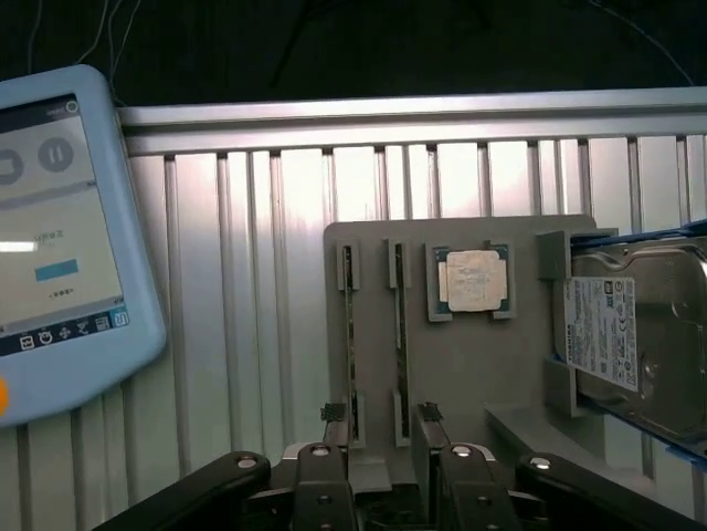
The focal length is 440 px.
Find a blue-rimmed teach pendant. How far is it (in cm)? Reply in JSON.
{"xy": [56, 242], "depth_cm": 29.3}
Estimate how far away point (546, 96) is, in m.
0.336
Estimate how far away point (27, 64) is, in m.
1.166
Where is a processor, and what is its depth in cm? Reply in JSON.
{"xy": [473, 278], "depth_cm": 31.2}
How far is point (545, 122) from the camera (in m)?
0.338
